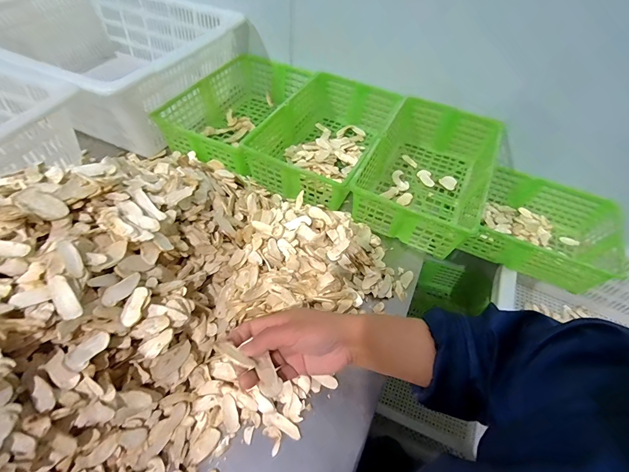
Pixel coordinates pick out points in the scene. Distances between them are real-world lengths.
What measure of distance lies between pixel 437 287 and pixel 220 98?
2.830 ft

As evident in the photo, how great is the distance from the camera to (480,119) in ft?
2.30

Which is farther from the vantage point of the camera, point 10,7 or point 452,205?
point 10,7

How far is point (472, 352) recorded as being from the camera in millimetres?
330

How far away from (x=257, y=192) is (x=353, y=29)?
0.50 m

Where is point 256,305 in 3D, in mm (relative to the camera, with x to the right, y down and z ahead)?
(-84, 100, 465)

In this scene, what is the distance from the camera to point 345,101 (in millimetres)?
797

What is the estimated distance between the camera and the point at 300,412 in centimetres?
41.4

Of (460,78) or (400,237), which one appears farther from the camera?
(460,78)

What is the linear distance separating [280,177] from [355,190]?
151mm

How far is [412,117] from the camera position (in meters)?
0.76

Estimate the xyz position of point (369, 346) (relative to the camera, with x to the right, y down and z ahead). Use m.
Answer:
(0.060, 0.120, 0.347)

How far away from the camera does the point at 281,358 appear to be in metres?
0.38

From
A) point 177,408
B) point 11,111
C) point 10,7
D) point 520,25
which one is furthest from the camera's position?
point 10,7

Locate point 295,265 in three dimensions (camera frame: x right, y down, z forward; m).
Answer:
(-0.029, 0.047, 0.507)

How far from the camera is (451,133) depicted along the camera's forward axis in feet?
2.44

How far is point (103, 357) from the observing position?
1.149 ft

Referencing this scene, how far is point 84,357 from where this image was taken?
325mm

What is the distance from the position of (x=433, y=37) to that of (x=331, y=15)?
27.6 cm

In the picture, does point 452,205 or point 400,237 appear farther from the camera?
point 452,205

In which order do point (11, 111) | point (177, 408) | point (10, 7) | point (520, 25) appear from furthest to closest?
point (10, 7), point (11, 111), point (520, 25), point (177, 408)

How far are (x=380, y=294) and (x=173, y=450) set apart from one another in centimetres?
35.1

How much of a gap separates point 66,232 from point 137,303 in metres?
0.11
